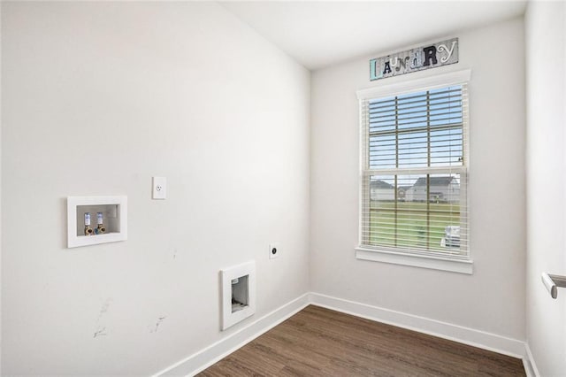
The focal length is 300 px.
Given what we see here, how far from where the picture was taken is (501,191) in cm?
232

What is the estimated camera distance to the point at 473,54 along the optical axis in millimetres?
2432

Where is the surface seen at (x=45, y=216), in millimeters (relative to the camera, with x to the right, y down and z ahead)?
(-1051, 123, 1341)

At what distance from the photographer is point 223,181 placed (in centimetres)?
224

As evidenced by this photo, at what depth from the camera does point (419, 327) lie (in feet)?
8.66

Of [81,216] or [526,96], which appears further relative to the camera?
[526,96]

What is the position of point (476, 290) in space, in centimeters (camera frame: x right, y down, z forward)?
(154, 81, 242)

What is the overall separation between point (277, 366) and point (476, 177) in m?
2.09

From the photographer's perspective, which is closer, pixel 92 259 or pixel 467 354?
pixel 92 259

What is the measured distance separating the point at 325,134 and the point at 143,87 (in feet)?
6.34

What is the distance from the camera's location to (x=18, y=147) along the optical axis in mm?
1263

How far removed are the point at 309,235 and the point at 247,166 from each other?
1.22 meters

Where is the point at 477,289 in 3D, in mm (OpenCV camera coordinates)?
(1545, 806, 2412)

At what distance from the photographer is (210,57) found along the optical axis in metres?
2.13

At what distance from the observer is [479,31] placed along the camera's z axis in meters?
2.40

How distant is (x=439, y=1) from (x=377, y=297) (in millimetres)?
2460

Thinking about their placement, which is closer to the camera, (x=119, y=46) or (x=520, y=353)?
(x=119, y=46)

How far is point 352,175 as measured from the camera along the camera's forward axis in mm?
3035

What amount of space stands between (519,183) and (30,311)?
10.0ft

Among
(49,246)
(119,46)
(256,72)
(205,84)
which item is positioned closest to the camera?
(49,246)

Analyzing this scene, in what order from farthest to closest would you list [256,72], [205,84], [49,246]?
1. [256,72]
2. [205,84]
3. [49,246]

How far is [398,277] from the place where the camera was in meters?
2.77

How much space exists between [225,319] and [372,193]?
1.75 m
